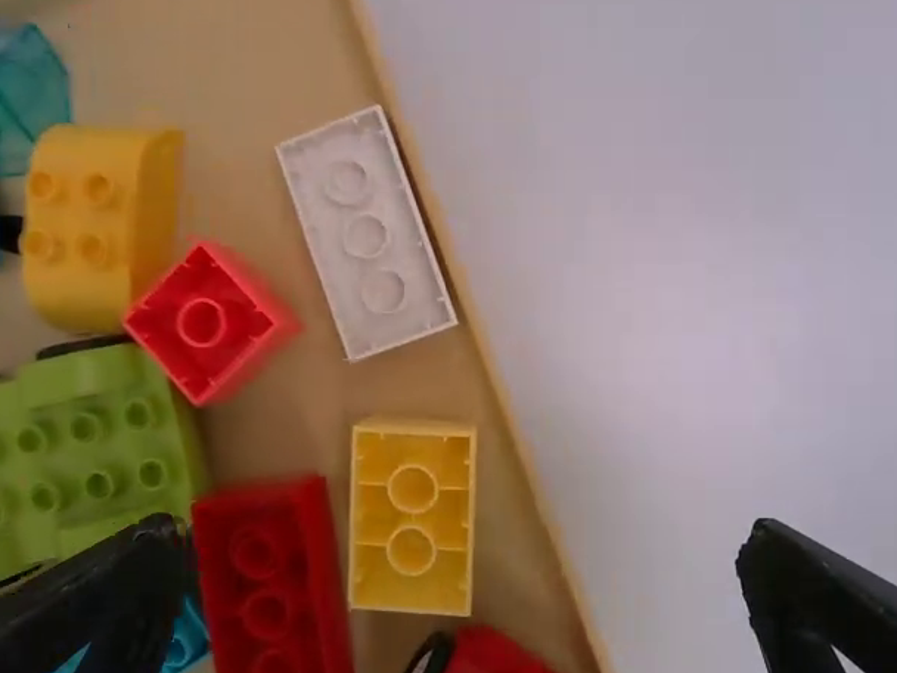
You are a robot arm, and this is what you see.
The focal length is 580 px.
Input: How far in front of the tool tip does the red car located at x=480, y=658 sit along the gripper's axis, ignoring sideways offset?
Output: 27 millimeters.
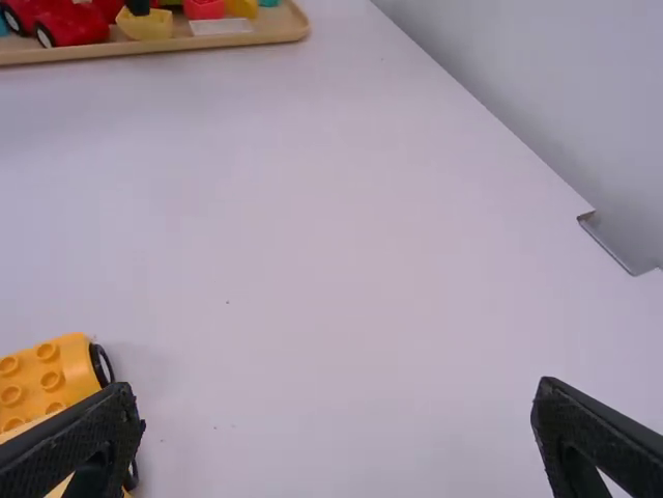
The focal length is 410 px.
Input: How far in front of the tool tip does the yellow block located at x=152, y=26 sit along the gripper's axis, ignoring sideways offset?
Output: 394 millimeters.
